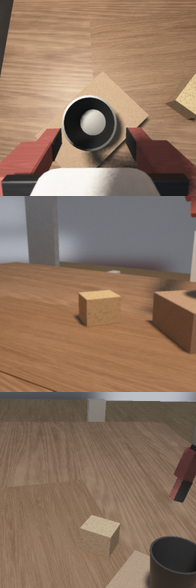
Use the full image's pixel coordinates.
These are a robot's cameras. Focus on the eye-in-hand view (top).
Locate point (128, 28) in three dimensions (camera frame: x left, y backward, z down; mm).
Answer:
(-76, -385, -175)

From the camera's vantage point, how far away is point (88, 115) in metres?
0.29

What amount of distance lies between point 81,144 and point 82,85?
0.18 m

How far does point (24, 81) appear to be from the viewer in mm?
378

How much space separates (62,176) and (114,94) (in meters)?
0.24

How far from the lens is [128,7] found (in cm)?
39.7

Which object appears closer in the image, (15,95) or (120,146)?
(120,146)

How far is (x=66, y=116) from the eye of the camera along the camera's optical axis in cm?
22.2

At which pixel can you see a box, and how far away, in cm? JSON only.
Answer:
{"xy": [124, 119], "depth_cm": 29.0}

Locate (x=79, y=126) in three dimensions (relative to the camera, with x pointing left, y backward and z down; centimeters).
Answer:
(3.4, -28.0, 5.4)

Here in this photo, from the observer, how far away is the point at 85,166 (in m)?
0.28

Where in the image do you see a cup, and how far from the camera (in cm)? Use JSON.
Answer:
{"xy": [89, 123], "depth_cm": 28.7}

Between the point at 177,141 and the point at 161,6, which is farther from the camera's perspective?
the point at 161,6

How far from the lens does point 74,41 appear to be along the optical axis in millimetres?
389

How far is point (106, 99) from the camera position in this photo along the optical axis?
0.30 meters

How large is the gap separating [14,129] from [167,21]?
0.46 meters

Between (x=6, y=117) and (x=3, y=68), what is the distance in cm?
13.0

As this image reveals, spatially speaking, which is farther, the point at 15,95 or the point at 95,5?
the point at 95,5

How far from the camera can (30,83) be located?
0.38m
